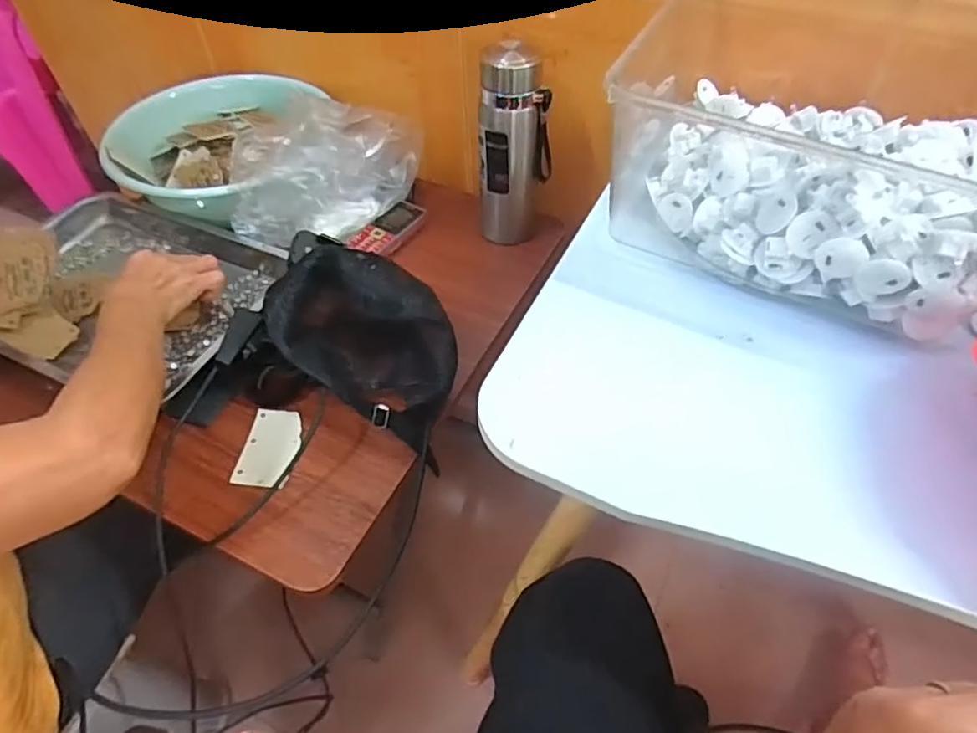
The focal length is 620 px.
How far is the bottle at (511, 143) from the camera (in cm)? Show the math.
Endpoints: (513, 39), (513, 245)
Real size ~ 24.6 cm
Size in the image = 245 - 39 = 206 px
Distance = focal length * real size / size in the image = 620 * 24.6 / 206 = 74.0 cm
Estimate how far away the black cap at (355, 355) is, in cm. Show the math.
Endpoints: (299, 233), (437, 475)
Real size ~ 27.0 cm
Size in the image = sqrt((437 - 299)**2 + (475 - 233)**2) = 279 px
Distance = focal length * real size / size in the image = 620 * 27.0 / 279 = 60.0 cm
